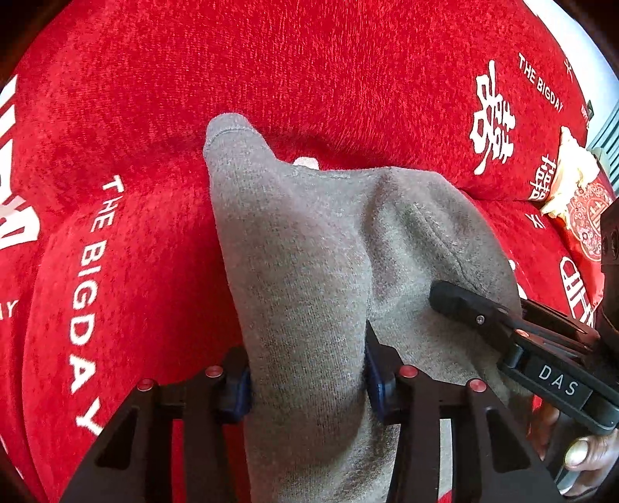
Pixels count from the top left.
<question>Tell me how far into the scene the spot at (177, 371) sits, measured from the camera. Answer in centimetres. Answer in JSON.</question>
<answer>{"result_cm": 13.0}</answer>
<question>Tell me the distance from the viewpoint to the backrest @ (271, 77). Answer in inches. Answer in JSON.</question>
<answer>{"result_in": 6.3}</answer>
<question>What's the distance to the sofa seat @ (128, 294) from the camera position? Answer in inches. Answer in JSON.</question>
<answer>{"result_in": 6.0}</answer>
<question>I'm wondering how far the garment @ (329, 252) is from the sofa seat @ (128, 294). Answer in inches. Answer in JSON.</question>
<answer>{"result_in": 6.7}</answer>
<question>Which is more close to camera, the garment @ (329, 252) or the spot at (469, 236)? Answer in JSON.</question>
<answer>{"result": "garment @ (329, 252)"}</answer>
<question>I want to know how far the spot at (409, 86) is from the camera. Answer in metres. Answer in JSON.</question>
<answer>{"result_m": 0.190}</answer>
